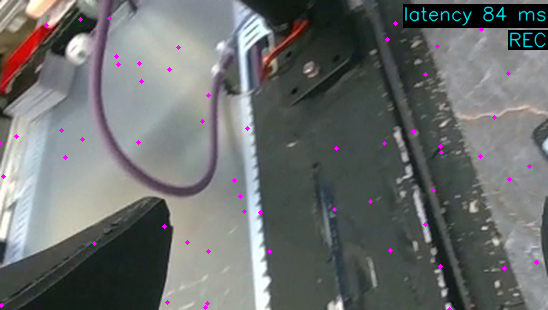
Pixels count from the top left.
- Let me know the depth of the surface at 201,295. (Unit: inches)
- 17.6 inches
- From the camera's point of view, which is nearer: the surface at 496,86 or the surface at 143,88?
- the surface at 496,86
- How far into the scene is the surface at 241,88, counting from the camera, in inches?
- 20.8 inches
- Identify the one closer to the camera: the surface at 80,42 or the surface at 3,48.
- the surface at 80,42
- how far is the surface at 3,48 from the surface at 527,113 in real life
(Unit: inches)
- 49.9 inches
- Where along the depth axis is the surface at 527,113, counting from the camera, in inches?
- 12.2 inches
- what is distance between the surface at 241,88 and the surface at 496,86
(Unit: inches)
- 9.6 inches
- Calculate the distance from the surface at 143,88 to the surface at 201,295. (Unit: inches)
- 11.5 inches
